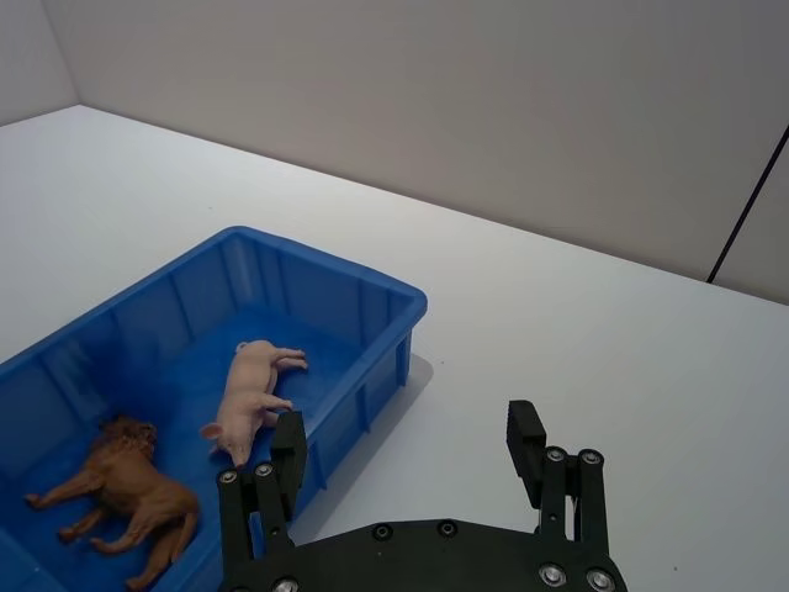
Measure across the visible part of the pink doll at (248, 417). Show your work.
Real size ≈ 8.2 cm
Opposite edges: (232, 459), (277, 346)
Size in pixels = √((277 - 232)² + (459 - 346)²) = 122 px
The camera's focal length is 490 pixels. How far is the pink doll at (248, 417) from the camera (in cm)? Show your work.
Depth = focal length · real size / size in pixels = 490 · 8.2 / 122 = 32.9 cm
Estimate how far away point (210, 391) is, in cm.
34.0
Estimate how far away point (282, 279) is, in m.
0.38
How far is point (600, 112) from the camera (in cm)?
42.5
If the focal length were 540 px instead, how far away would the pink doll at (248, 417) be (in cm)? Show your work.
Depth = focal length · real size / size in pixels = 540 · 8.2 / 122 = 36.3 cm
